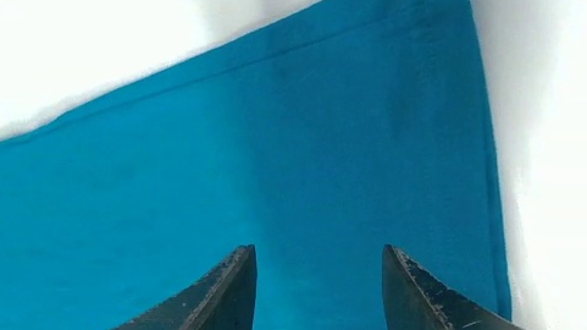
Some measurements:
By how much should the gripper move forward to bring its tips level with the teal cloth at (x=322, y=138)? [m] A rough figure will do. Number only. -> 0.05
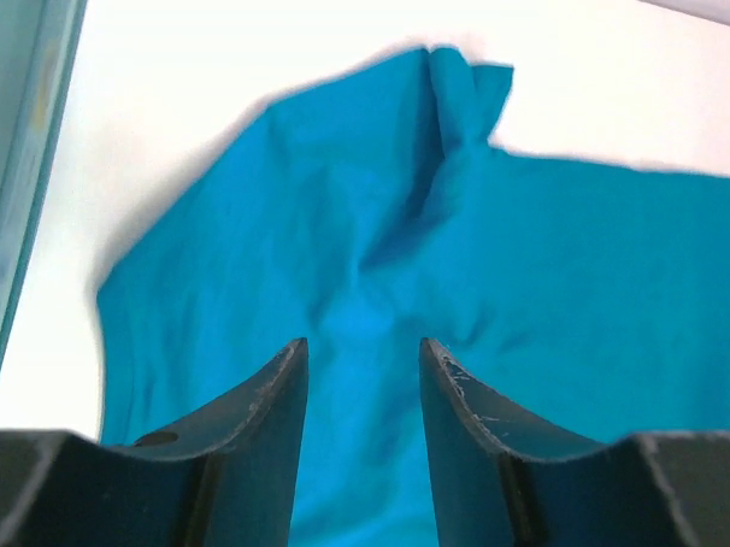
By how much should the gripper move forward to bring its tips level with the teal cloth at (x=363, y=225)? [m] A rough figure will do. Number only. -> 0.14
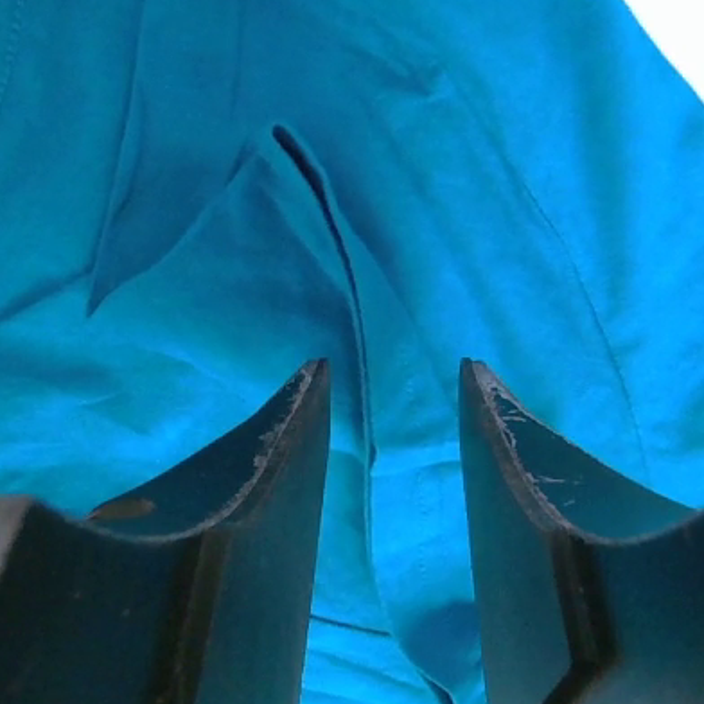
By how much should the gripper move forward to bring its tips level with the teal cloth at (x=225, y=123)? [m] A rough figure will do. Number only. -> 0.05
